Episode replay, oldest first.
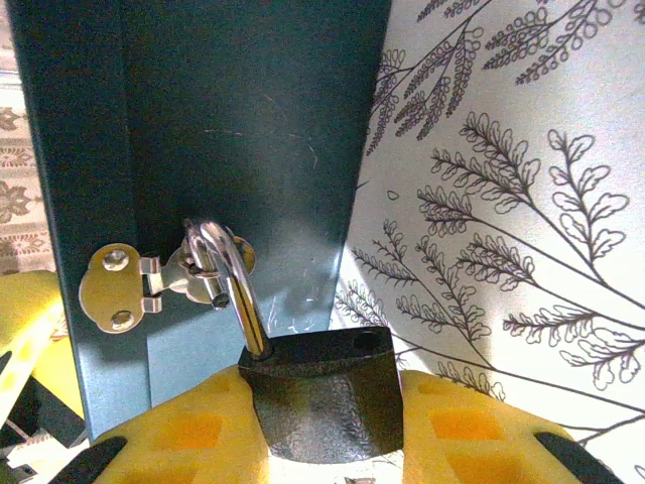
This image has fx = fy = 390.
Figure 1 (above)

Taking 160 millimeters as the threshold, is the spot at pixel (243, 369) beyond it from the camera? no
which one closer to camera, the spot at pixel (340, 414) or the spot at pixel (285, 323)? the spot at pixel (340, 414)
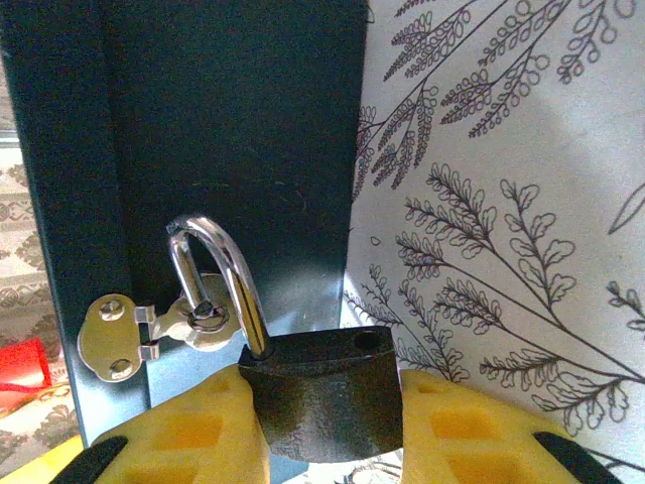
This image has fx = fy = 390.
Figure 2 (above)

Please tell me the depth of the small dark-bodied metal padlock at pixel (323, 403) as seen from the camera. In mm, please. 79 millimeters
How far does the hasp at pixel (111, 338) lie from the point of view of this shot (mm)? 90 millimeters
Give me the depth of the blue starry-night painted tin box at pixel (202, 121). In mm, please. 88 millimeters
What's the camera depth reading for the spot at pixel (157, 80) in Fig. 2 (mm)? 81 millimeters
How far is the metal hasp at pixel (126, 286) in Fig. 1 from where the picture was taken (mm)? 88 millimeters
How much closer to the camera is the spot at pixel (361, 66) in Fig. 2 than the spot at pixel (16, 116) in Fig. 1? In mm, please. 537 millimeters
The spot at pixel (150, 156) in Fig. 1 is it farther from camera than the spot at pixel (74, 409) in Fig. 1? no
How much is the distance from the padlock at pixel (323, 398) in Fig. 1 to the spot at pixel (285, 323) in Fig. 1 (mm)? 51 millimeters
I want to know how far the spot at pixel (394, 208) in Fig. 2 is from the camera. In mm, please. 98 millimeters
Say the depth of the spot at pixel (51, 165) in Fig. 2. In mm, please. 76 millimeters
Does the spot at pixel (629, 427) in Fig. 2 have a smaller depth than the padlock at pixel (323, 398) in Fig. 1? yes
